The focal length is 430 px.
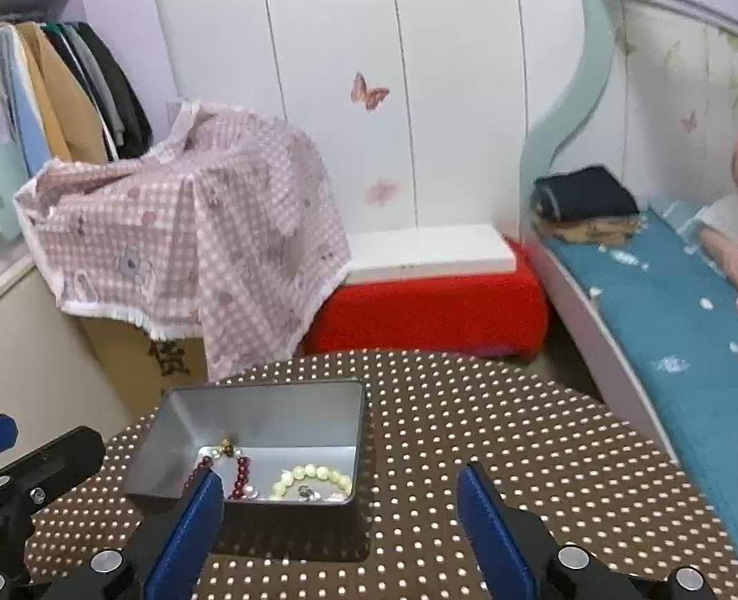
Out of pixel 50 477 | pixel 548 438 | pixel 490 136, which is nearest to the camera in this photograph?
pixel 50 477

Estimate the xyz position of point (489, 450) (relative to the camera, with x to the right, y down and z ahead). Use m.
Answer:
(0.089, 0.105, 0.288)

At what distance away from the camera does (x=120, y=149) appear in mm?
1112

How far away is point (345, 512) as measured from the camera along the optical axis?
0.197 metres

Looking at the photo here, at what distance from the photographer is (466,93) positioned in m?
1.300

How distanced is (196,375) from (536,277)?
3.325 ft

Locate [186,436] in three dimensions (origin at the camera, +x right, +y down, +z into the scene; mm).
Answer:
(-139, 101, 293)

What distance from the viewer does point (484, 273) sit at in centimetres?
126.7

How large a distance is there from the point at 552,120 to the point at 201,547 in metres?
1.555

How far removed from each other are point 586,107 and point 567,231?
19.45 inches

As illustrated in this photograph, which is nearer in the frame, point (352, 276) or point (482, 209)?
point (352, 276)

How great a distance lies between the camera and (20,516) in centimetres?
7.8

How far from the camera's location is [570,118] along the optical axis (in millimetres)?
1285

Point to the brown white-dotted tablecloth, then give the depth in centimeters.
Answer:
(482, 437), 29.9 centimeters

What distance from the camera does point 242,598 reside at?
0.668 feet

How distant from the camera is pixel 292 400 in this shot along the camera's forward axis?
0.284 m

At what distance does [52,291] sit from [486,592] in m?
0.960

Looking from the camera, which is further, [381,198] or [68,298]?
[381,198]
